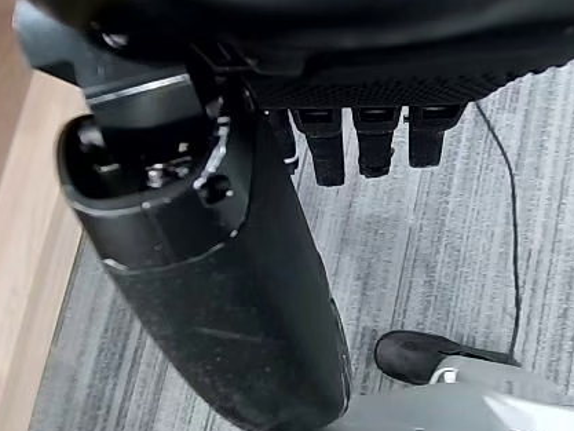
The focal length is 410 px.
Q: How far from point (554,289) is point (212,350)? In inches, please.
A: 22.1 in
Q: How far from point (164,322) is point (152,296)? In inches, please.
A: 0.2 in
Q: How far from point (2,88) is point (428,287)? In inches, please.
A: 23.1 in
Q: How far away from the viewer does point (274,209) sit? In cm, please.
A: 6.6 cm
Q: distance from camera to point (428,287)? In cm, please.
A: 53.9 cm
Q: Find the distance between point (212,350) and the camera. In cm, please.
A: 6.8 cm
